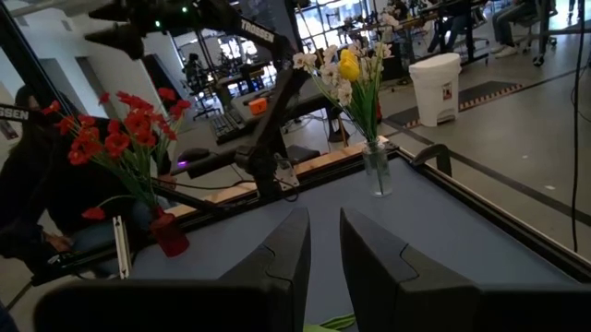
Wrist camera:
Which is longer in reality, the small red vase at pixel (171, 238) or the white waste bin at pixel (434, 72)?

The white waste bin.

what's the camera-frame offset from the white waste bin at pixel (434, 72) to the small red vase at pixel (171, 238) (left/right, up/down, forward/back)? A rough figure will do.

Left by 62 in; down by 42 in; back by 82 in.

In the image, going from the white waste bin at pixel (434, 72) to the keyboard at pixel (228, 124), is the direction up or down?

Down.

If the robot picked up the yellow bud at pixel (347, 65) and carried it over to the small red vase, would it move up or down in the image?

Down.

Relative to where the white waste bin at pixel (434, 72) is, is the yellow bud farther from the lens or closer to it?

Closer.

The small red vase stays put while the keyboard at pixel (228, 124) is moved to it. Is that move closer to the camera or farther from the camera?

Closer.

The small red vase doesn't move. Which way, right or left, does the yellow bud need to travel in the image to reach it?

Left.

